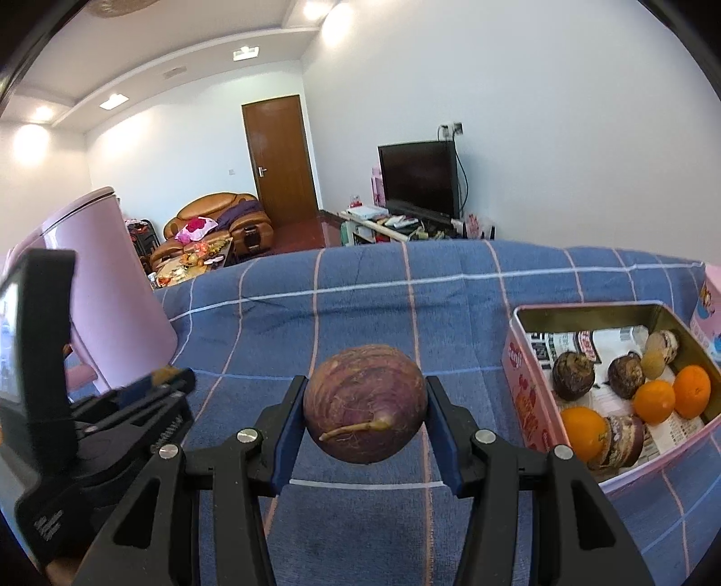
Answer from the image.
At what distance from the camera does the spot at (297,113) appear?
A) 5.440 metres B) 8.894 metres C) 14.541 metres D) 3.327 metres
D
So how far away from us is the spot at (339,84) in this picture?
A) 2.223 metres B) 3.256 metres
A
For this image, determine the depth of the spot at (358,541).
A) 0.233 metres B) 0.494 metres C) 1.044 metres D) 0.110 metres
D
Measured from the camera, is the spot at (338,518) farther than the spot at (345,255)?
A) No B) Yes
A
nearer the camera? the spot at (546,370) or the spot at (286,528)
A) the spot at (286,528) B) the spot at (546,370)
A
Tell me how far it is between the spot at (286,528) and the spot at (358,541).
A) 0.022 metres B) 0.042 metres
B
